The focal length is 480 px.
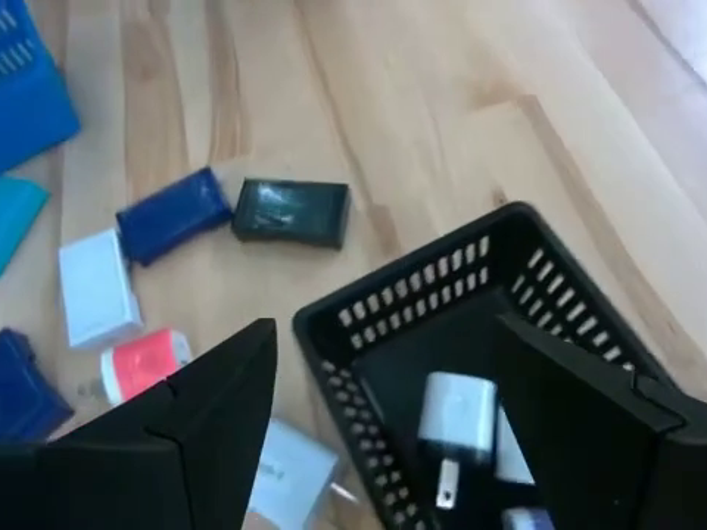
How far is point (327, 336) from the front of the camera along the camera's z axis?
0.209 m

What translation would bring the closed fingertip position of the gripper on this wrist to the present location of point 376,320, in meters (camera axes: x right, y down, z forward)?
(0.000, 0.006, 0.109)

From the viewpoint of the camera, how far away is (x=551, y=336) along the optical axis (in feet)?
0.299

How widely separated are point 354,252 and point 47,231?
0.196m

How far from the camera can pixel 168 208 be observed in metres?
0.273

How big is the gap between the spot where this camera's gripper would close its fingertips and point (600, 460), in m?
0.049

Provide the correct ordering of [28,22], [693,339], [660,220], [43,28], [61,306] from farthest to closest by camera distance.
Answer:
[43,28]
[28,22]
[61,306]
[660,220]
[693,339]

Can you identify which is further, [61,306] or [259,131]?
[259,131]

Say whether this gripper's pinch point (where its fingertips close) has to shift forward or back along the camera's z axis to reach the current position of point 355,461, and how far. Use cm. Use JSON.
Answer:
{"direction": "forward", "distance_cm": 6.2}

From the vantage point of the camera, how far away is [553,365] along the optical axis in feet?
0.258

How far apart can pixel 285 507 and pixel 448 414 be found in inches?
3.00

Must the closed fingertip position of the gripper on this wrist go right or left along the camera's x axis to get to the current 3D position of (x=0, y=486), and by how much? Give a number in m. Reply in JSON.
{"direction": "left", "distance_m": 0.036}

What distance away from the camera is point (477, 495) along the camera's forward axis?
0.200 m

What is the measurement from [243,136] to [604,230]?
0.727 feet

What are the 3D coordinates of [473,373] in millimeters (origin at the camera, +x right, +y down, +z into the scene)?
(57, 51, 227)

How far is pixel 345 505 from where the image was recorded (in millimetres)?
211

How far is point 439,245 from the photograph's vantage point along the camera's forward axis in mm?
200

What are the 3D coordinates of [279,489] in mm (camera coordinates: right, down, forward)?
(-31, 92, 196)

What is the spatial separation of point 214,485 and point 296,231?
195 millimetres

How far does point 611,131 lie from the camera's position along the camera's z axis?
276mm

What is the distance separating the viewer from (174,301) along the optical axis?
0.265 meters

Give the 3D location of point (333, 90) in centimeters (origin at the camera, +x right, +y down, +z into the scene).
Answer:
(-1.3, -11.6, 31.8)

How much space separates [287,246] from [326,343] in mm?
82

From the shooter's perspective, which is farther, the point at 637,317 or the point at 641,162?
the point at 641,162

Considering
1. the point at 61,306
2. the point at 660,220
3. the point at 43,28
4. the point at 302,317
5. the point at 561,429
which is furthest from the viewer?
the point at 43,28

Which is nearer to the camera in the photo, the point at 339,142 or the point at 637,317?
the point at 637,317

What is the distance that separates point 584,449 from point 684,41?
330mm
